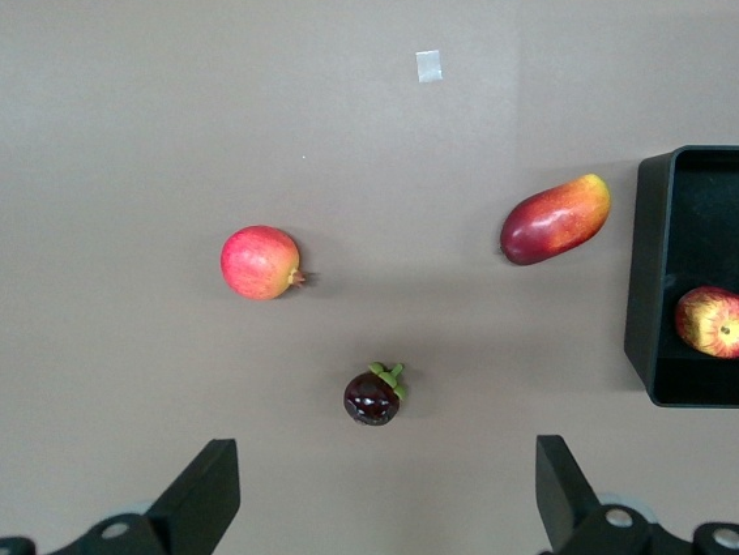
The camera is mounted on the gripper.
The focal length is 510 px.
Counting pixel columns from the left edge, does the box located at (718, 206) come before the middle column?
no
Suppose the image is cut down the middle and the two halves trade places. Would the part of the box located at (718, 206) then sit in the left-hand half?
yes
